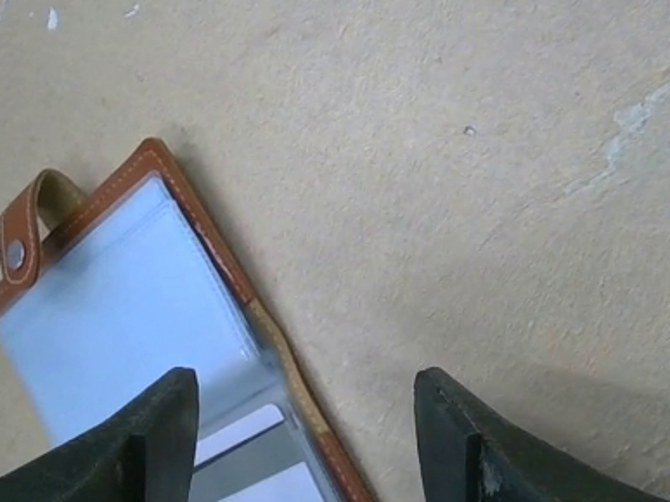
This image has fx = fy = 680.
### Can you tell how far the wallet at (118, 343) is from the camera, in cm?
21.5 cm.

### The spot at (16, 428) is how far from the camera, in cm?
25.9 cm.

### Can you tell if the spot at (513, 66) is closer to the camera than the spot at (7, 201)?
Yep.

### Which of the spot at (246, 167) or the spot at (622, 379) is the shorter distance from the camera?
The spot at (622, 379).

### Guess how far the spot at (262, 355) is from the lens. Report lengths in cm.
19.1 cm.

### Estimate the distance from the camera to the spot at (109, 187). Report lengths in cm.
21.1 cm.

